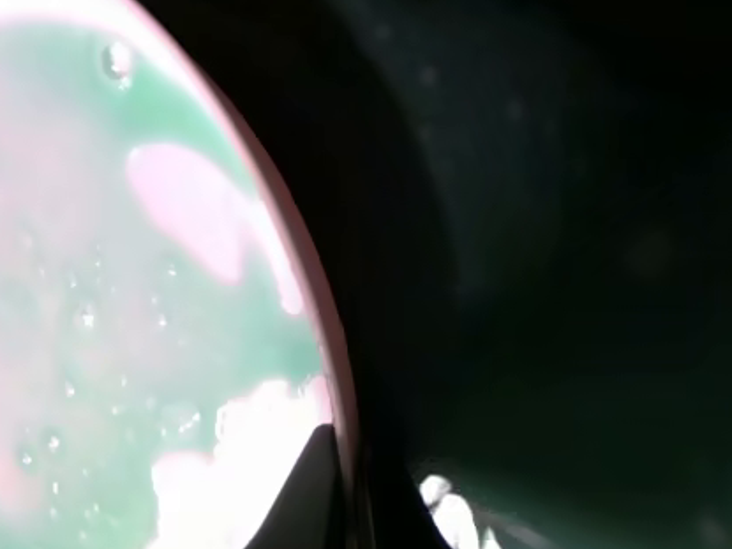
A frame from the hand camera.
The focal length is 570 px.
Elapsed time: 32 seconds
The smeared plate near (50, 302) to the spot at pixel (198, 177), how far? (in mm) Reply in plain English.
Just about 53mm.

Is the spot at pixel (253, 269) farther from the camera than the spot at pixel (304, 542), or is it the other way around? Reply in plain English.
The farther one is the spot at pixel (253, 269).

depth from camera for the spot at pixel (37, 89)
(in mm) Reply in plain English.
That's 120mm.

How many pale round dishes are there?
There is one pale round dish in view.

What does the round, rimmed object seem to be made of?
Glossy ceramic or plastic

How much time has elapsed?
The elapsed time is 32 seconds.

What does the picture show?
A blurry close-up shows a shiny, pale green and pink round surface with droplets or bubbles on it, beside a very dark area, with dark gripper tips at the bottom edge.

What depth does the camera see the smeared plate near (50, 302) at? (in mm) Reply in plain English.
I'd say 130mm.

